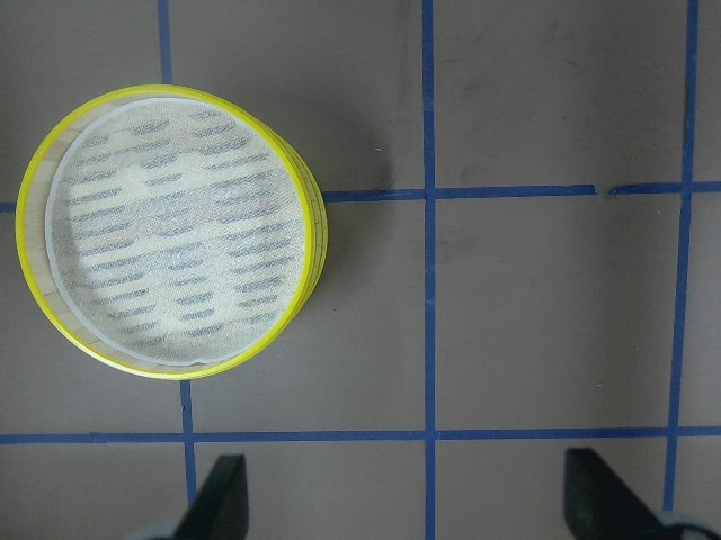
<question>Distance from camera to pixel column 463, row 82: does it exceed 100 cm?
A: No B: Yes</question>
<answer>A</answer>
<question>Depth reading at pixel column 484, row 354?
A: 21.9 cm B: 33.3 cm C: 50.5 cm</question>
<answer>C</answer>
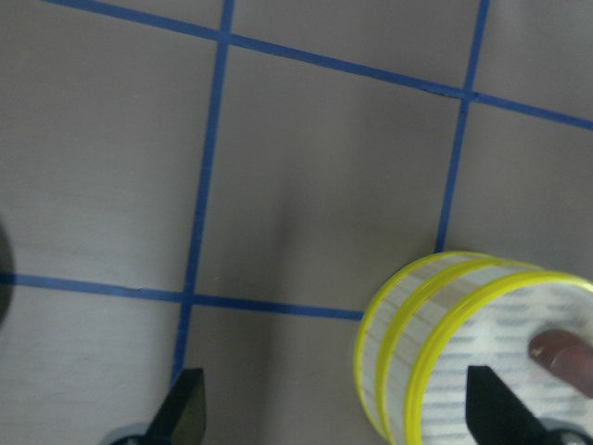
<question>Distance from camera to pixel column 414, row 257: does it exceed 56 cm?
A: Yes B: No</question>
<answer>B</answer>
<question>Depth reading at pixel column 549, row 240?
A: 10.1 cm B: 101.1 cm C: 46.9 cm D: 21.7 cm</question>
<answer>C</answer>
